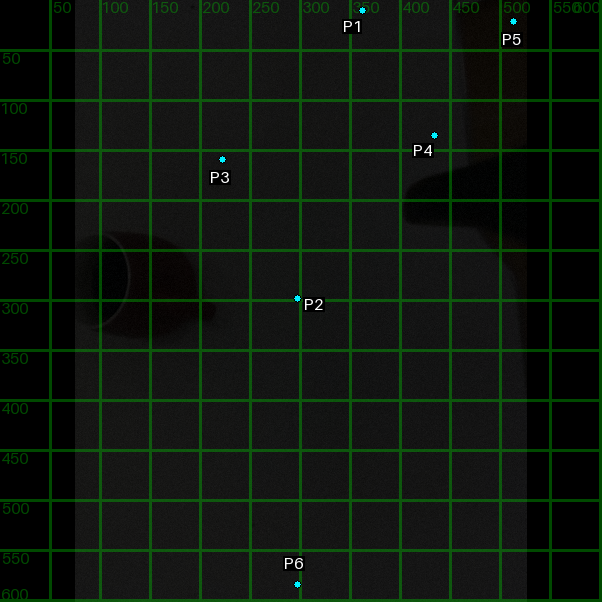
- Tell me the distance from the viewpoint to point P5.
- approx. 141.3 centimeters
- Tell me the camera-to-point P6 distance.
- approx. 51.3 centimeters
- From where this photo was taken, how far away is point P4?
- approx. 47.6 centimeters
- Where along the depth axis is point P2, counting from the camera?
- approx. 52.3 centimeters
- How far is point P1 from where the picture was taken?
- approx. 50.6 centimeters
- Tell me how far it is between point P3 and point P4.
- approx. 19.4 centimeters
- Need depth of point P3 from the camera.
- approx. 56.3 centimeters
